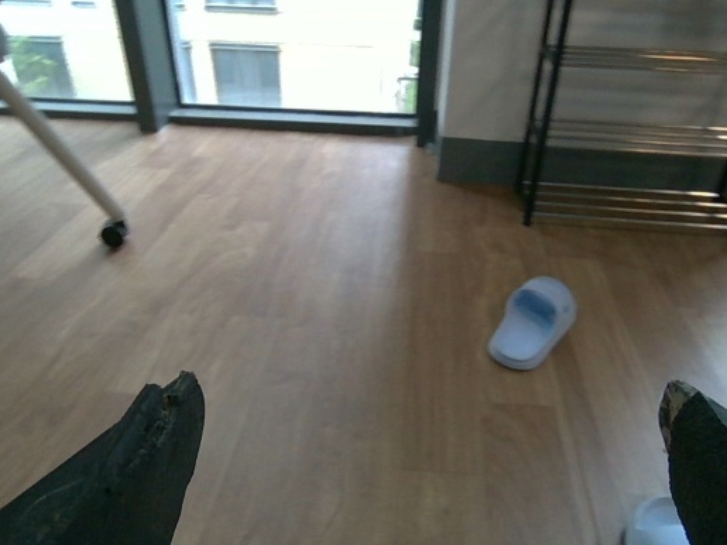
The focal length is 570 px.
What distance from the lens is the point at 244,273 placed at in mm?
1055

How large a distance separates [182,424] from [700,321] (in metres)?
1.038

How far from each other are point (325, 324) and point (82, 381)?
0.367 metres

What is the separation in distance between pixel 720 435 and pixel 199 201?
1333 millimetres

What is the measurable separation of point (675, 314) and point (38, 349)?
40.95 inches

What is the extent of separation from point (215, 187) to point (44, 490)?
4.527 feet

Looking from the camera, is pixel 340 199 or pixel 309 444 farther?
pixel 340 199

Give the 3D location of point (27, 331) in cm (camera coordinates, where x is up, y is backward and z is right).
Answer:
(-9.4, -91.4, -54.1)

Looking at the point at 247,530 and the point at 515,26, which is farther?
the point at 515,26

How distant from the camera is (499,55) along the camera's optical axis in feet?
4.121

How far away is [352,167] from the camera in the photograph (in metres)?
1.504

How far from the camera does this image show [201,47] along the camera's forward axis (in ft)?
6.230

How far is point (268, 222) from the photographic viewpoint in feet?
4.056

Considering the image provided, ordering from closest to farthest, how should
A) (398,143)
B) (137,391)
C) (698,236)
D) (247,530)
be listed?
(247,530) < (137,391) < (698,236) < (398,143)

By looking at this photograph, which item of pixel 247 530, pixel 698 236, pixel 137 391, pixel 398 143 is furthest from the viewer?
pixel 398 143

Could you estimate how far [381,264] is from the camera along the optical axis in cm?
108.6

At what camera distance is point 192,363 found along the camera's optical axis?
84.7 cm

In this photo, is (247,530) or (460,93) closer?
(247,530)

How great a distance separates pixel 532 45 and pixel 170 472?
1.332 meters

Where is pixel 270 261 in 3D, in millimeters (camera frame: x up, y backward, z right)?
(20, -1090, -179)

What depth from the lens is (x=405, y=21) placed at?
1.795 m

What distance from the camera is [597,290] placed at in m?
1.010

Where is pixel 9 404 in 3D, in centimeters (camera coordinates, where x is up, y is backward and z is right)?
(-18.1, -77.6, -48.6)
